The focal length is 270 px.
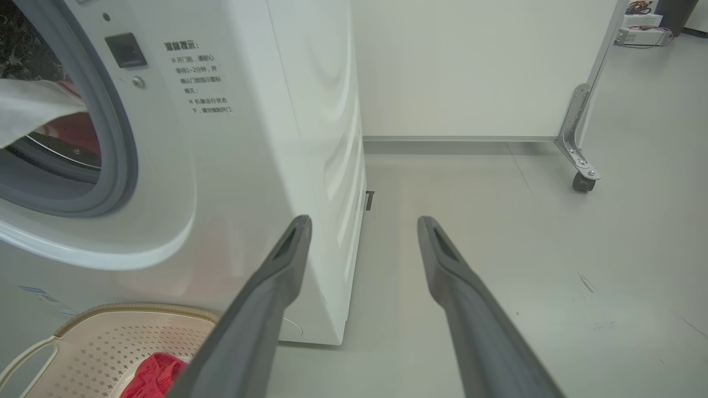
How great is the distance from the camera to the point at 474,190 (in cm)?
73.9

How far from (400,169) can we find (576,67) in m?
0.504

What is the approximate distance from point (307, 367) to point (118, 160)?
39.0 cm

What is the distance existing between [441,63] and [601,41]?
1.179 ft

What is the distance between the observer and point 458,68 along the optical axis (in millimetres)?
692

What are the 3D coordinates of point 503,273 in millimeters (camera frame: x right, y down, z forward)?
(305, 152, 540)

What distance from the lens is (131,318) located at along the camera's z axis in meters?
0.393

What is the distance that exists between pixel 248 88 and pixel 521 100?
787 millimetres

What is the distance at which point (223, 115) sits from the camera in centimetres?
18.1

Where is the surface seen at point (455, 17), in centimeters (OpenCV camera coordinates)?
(24.0, -41.5, 61.5)

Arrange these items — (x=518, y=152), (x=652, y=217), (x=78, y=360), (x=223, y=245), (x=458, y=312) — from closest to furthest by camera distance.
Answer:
(x=458, y=312)
(x=223, y=245)
(x=78, y=360)
(x=652, y=217)
(x=518, y=152)

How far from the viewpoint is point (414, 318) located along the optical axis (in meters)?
0.485

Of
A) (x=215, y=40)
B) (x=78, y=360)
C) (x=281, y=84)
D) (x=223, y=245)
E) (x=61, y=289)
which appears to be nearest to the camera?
(x=215, y=40)

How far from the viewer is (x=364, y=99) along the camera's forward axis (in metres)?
0.787

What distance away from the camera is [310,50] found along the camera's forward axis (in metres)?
0.265

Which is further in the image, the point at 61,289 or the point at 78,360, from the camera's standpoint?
the point at 61,289

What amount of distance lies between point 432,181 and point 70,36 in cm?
74.3

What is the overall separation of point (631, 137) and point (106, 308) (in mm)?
1431

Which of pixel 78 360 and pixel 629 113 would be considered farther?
pixel 629 113

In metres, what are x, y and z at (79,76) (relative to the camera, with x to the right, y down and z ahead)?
(-0.198, -0.089, 0.189)

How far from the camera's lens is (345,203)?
45.3 cm

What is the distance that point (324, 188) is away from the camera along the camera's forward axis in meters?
0.325

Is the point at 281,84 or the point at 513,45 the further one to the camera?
the point at 513,45
